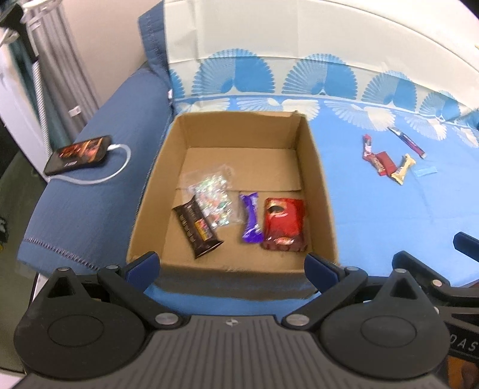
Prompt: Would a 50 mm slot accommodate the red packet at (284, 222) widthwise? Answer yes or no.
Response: no

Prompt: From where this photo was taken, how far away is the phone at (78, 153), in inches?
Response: about 13.7 in

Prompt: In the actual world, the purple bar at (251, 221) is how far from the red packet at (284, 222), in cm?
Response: about 6.4 cm

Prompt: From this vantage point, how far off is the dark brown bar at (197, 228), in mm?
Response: about 377 mm

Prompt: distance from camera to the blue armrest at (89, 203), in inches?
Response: about 12.4 in

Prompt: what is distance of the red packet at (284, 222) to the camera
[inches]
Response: about 15.2 in

